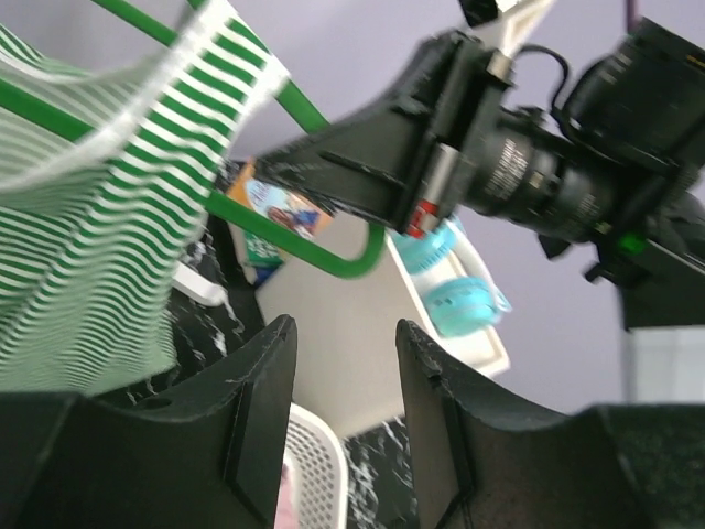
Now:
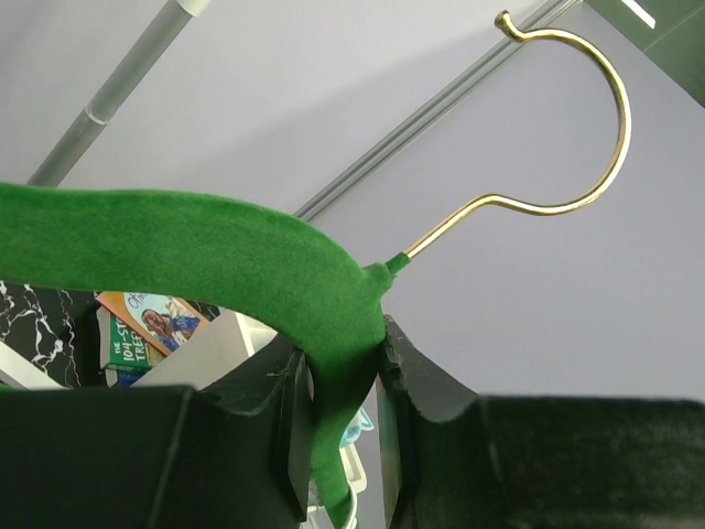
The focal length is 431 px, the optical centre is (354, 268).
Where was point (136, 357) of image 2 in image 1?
[269, 254]
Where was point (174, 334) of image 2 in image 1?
[298, 228]
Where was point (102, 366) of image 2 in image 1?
[241, 263]
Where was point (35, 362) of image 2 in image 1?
[187, 263]
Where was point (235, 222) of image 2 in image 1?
moved
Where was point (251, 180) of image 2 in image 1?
[354, 55]
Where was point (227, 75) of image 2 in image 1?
out of view
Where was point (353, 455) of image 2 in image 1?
[492, 337]
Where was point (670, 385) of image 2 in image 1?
out of view
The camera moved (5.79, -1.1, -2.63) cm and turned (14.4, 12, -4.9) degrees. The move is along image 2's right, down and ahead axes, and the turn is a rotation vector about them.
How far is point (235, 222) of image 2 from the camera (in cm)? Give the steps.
Same point in image 1: it moved, so can't triangulate
Depth: about 8.7 cm
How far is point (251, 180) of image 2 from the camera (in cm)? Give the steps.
Same point in image 1: (354, 55)
Lens distortion: small
With the camera's turn undone = (354, 55) rotated by (-14.4, -12, 4.9) degrees = (279, 172)
Shift in x = 279 - 251 = 28 px
Pixels from centre = 279 - 354 = -75 px
Depth = (focal length * move right - pixels from centre * move ahead) / shift = (431 * 5.79 - (-75) * (-2.63)) / 28 = (2495.49 - 197.25) / 28 = 2298.24 / 28 = 82.1 cm
